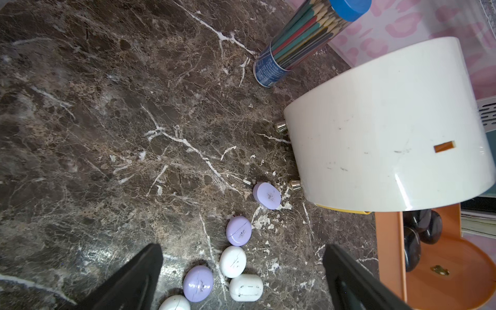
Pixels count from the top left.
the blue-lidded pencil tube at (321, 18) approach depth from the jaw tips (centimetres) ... 21.8
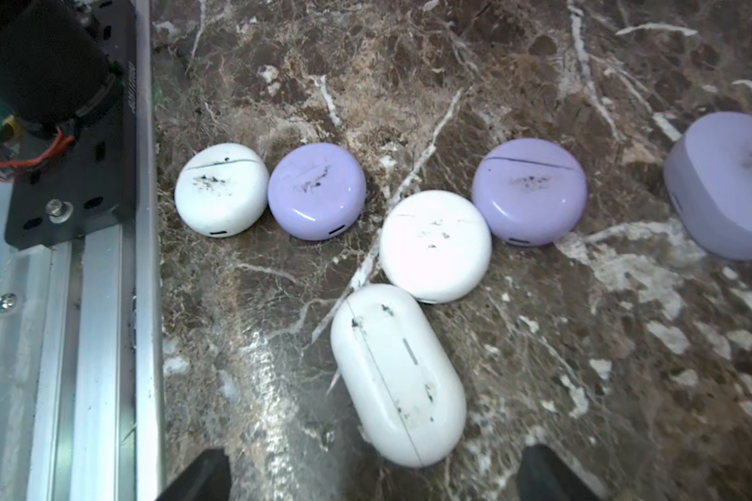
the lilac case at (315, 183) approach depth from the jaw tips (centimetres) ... 11.5
